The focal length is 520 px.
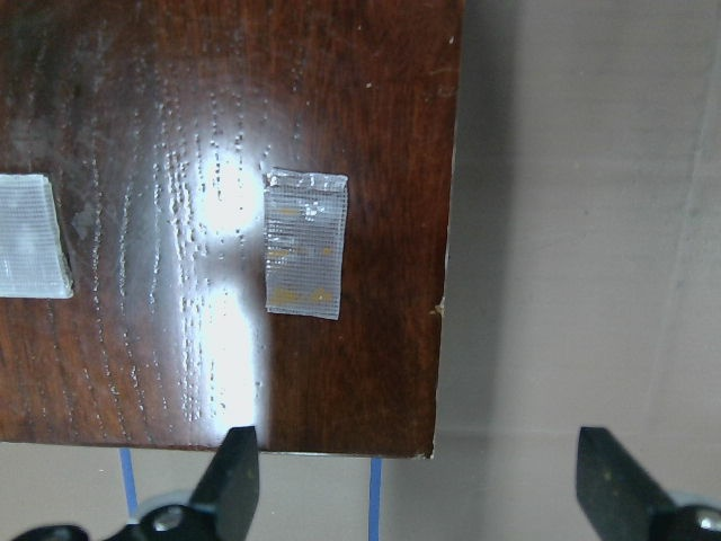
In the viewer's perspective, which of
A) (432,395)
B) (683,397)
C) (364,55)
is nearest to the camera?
(364,55)

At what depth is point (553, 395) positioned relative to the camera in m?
0.462

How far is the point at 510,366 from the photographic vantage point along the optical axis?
45.6 cm

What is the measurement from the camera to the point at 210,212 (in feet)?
0.707

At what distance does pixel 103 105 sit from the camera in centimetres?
20.3

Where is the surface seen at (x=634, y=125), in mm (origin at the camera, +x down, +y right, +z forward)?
(-108, 202, 390)

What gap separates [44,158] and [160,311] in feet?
0.253

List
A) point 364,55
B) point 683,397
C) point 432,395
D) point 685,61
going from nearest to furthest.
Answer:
point 364,55 → point 432,395 → point 685,61 → point 683,397

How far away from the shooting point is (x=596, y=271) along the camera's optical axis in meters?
0.426

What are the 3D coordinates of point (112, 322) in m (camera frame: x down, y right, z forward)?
(0.024, -0.112, 0.229)

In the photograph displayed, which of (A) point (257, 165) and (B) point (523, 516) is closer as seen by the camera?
(A) point (257, 165)

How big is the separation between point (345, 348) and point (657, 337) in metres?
0.334

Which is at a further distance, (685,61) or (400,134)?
(685,61)

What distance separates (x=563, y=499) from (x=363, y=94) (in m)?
0.456

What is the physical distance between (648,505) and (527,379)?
0.361 meters

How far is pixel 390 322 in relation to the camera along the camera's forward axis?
0.224 meters

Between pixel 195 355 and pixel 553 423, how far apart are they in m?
0.356

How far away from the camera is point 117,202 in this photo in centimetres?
21.4

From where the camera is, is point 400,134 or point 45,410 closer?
point 400,134

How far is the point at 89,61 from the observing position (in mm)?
199

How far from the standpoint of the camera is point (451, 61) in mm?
193

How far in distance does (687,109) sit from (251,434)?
1.307 ft

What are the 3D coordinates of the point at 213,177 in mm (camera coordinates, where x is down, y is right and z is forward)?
(-37, -62, 211)
